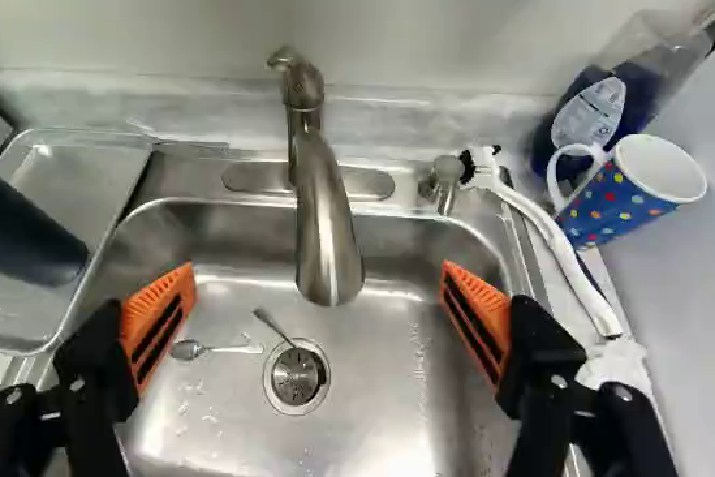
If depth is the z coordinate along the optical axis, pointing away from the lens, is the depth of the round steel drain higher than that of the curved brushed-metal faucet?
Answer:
yes
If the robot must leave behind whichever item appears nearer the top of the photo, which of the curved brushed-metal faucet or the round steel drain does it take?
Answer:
the round steel drain
